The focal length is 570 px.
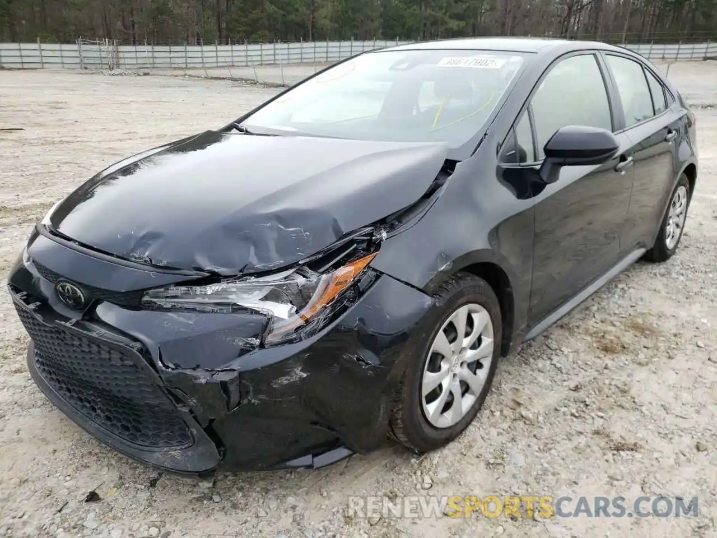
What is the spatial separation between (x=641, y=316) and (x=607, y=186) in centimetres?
98

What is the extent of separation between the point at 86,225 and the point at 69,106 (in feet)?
45.5

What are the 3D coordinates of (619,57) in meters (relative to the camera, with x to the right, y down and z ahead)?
(1.62, -1.31, 3.56)

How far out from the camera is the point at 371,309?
186cm

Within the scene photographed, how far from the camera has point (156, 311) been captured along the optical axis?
1776 millimetres

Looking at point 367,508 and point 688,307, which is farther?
point 688,307

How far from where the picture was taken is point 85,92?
1828 cm

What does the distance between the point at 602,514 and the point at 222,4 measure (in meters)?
66.3

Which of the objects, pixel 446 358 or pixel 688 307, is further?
pixel 688 307

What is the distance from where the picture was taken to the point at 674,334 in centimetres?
335

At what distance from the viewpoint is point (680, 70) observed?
32.7m

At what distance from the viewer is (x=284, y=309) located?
1.78 meters

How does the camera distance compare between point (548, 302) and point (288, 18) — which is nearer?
point (548, 302)

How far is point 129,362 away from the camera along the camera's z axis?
5.85 ft

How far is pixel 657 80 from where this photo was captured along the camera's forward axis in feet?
13.2

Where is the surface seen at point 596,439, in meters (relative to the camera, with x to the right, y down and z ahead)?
(1.02, 0.73, 2.45)

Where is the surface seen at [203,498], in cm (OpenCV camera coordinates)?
(-57, 84, 210)

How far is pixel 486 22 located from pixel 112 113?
61304 millimetres

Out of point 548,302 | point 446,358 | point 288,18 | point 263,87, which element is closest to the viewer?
point 446,358

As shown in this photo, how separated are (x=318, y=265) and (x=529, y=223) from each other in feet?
3.66

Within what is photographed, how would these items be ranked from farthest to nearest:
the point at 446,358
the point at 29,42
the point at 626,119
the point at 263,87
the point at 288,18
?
1. the point at 288,18
2. the point at 29,42
3. the point at 263,87
4. the point at 626,119
5. the point at 446,358

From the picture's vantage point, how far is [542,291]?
8.92ft

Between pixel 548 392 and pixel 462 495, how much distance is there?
0.86 metres
